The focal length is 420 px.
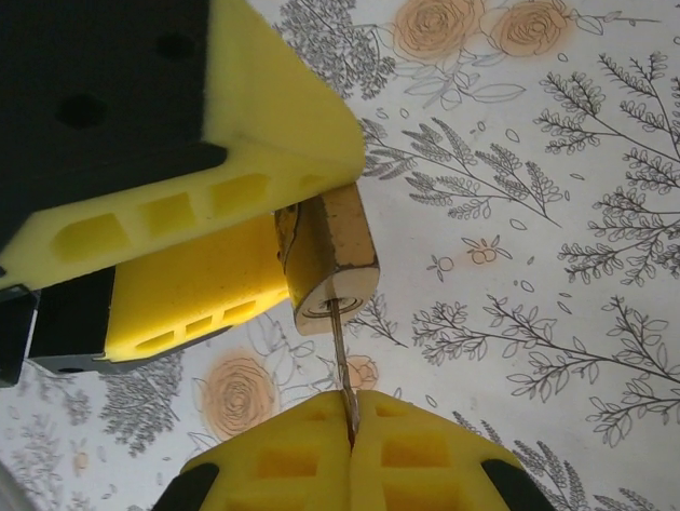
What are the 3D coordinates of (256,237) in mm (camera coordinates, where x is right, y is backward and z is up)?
(-24, -123, 5)

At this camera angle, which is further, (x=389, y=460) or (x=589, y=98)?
(x=589, y=98)

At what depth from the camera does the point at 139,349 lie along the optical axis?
0.371ft

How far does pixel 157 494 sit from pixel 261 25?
208 millimetres

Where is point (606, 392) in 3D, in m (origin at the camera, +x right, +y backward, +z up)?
(0.088, -0.138, -0.045)

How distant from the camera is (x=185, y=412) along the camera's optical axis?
199 mm

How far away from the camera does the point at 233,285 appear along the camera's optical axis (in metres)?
0.116

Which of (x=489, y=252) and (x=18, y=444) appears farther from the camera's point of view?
(x=18, y=444)

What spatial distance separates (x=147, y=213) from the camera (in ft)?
0.214

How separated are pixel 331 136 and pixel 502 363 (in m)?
0.112

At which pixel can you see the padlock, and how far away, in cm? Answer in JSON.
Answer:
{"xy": [327, 259], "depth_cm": 8.2}

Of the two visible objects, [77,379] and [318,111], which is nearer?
[318,111]

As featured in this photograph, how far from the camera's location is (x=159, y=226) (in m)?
0.069

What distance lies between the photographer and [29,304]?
4.11 inches

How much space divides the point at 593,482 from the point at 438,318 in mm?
72

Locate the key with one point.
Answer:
(340,357)

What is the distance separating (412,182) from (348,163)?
4.07 inches

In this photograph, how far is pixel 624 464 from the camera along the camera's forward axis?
13.2cm

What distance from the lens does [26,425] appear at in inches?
9.41
